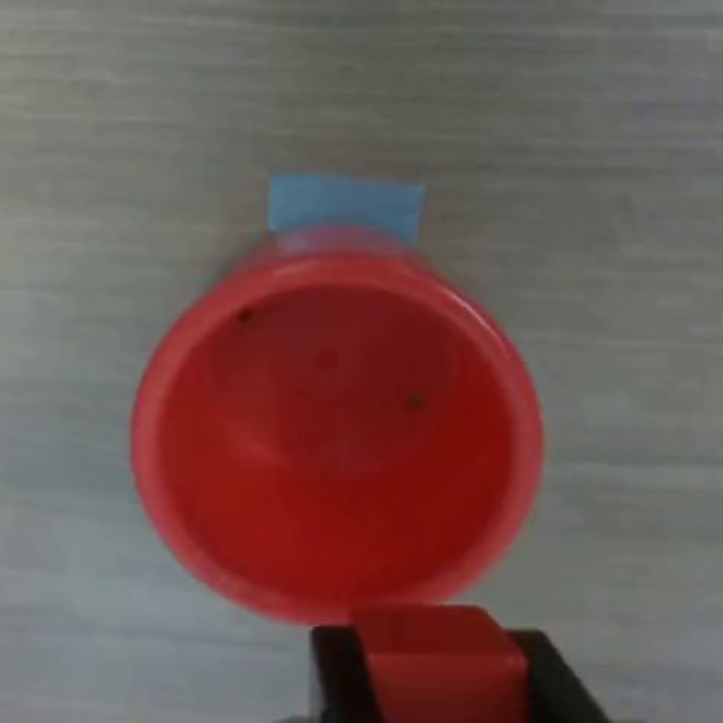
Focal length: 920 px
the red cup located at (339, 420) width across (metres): 0.09
